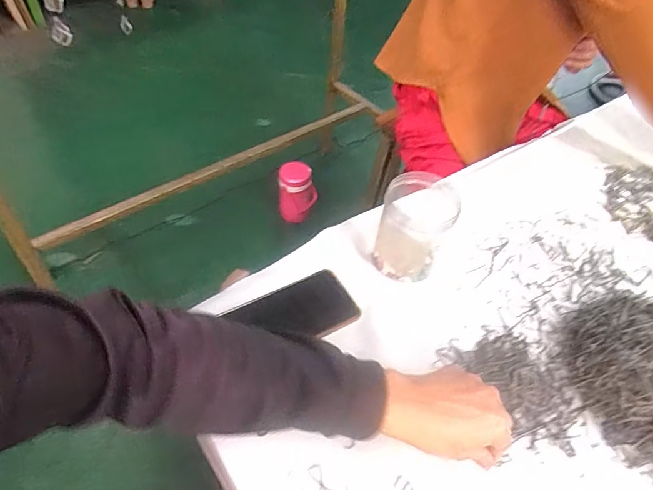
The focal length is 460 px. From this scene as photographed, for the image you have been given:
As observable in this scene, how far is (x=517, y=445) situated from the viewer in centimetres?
47.0

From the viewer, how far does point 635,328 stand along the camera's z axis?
1.533 feet

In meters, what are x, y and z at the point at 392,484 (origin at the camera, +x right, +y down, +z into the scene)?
(0.061, 0.224, 0.436)

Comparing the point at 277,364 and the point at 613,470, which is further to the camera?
the point at 613,470

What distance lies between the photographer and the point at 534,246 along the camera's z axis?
65.8cm

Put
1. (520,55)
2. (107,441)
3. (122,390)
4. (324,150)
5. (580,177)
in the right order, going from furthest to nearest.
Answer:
1. (324,150)
2. (107,441)
3. (520,55)
4. (580,177)
5. (122,390)

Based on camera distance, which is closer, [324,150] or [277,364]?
[277,364]

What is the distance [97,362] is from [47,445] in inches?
40.71

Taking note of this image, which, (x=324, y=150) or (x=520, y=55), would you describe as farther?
(x=324, y=150)

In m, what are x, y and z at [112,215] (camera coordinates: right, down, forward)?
(-0.572, -0.078, 1.241)

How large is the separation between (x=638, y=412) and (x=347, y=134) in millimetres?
1708

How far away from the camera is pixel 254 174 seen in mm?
1867

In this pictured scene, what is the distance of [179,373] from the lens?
1.042ft

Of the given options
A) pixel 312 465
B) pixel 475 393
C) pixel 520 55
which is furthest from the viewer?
pixel 520 55

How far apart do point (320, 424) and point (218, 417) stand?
0.248 feet

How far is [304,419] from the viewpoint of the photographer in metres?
0.347

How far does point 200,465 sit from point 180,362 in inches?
40.35

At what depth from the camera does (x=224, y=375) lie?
1.084 feet

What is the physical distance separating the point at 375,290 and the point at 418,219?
11.6 cm

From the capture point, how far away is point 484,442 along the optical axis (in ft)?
1.190

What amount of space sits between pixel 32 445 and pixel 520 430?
1107mm

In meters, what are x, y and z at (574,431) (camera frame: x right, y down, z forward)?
(0.259, 0.195, 0.485)

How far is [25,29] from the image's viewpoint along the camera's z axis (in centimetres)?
226.3
